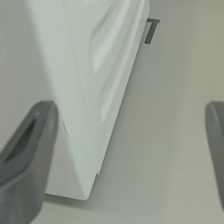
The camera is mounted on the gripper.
the point at [122, 34] camera range - 0.565 m.
closest between the point at [96, 222] and the point at [140, 88] - The point at [96, 222].
real distance the point at [122, 34] to the point at [158, 102] - 0.136 m.
the point at [140, 88] / the point at [189, 69] distance - 0.101 m.
camera range to the point at [89, 33] - 0.407 m.
